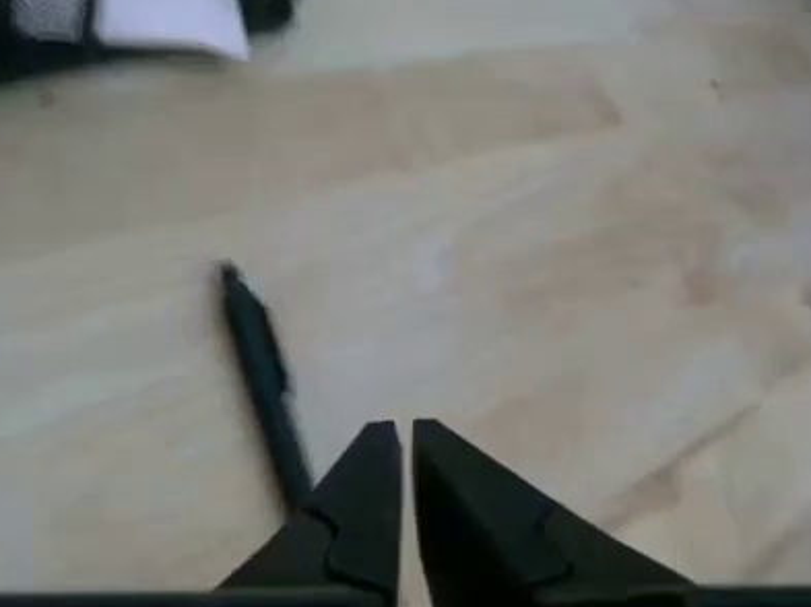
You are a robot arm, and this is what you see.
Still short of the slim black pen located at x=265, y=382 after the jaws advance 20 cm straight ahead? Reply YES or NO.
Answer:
NO
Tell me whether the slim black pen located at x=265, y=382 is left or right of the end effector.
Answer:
left
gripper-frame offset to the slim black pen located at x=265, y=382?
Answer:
left: 3.1 cm, down: 2.6 cm and forward: 7.8 cm
